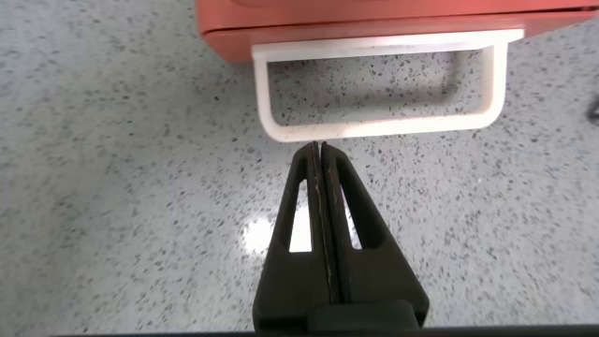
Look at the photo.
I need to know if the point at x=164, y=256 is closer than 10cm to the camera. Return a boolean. False
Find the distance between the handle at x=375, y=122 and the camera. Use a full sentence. In camera coordinates, the handle at x=375, y=122 has a depth of 0.18m.
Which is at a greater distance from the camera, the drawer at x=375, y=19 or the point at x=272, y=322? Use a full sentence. Between the drawer at x=375, y=19 and the point at x=272, y=322, the object deeper in the scene is the drawer at x=375, y=19.
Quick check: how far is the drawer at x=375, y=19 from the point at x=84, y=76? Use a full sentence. The Euclidean distance from the drawer at x=375, y=19 to the point at x=84, y=76 measures 0.19m.
